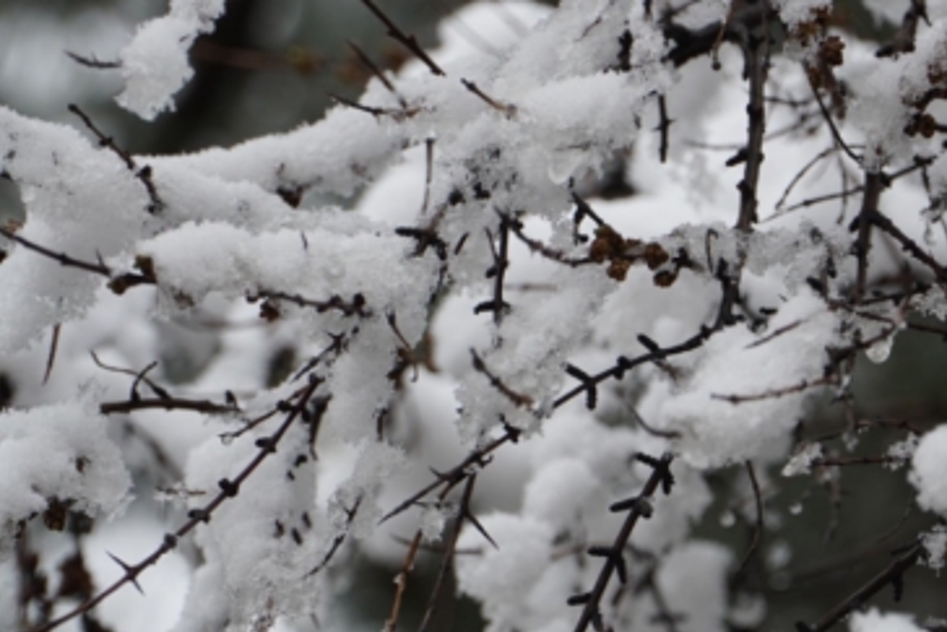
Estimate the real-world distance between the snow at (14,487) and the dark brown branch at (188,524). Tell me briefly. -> approx 0.066 metres
